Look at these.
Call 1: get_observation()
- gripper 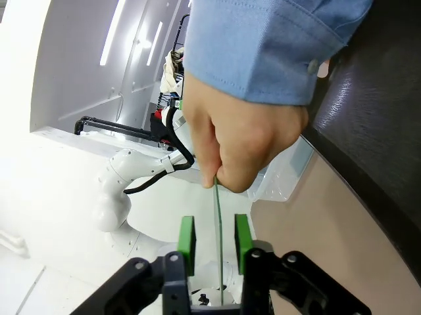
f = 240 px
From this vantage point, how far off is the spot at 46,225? I'd say 2.11 m.
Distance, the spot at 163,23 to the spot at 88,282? Somewhere around 5.50 m.
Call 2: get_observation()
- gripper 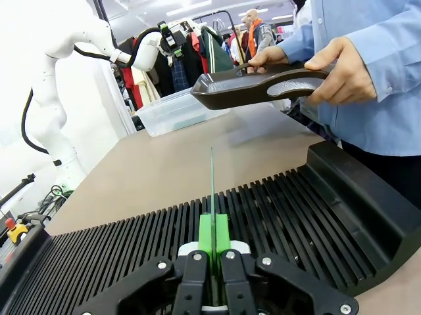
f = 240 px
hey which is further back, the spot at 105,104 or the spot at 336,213 The spot at 105,104.
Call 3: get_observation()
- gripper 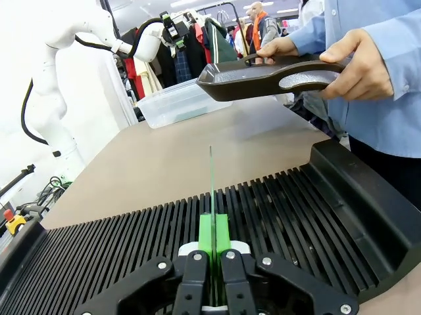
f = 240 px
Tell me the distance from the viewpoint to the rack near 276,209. 0.22 m.
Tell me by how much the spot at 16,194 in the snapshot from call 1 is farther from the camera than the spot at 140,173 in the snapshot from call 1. Close to 1.23 m.
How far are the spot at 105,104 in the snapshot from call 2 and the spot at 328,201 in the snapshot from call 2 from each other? Around 2.01 m, point to point.
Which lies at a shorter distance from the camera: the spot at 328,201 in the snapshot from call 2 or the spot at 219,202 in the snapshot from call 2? The spot at 328,201 in the snapshot from call 2, I think.
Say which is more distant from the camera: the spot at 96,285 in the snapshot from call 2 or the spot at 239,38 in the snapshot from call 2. The spot at 239,38 in the snapshot from call 2 sits farther back.
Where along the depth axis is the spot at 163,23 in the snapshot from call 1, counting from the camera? About 4.97 m from the camera.
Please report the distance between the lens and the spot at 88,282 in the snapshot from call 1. I'd estimate 2.47 m.
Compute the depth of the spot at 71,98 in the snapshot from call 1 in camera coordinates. Maybe 2.32 m.
